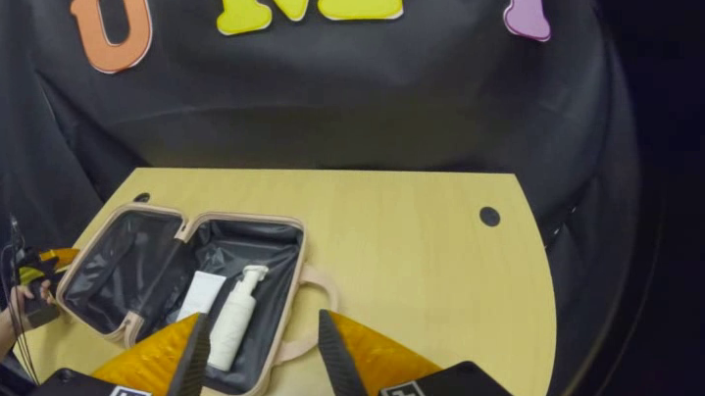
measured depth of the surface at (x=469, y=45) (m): 0.581
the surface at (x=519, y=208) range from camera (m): 0.679
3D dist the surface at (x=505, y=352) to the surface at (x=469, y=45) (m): 0.644
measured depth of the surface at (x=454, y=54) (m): 0.600
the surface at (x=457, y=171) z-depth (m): 0.808
